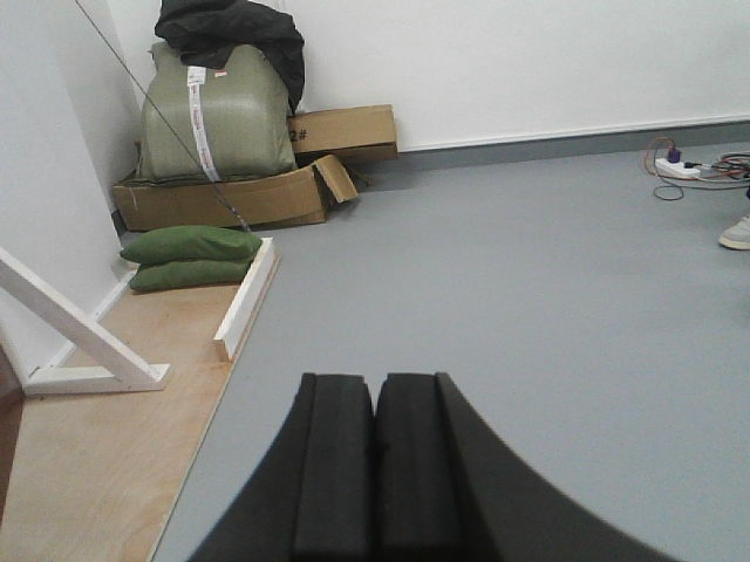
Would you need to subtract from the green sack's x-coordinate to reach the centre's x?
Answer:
no
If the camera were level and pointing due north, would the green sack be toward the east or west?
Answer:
west
